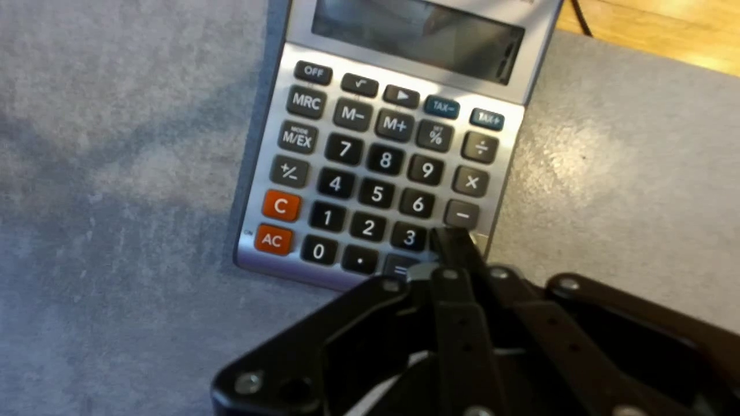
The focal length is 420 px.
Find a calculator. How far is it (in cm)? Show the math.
Location: (370, 151)
Endpoints: (269, 100), (511, 161)
Apparent size = sqrt((511 - 269)^2 + (161 - 100)^2) = 250 px
Physical size ≈ 10.2 cm
Distance = focal length * physical size / apparent size = 420 * 10.2 / 250 = 17.1 cm
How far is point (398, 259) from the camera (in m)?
0.175
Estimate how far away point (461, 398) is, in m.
0.072
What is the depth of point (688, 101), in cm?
19.6
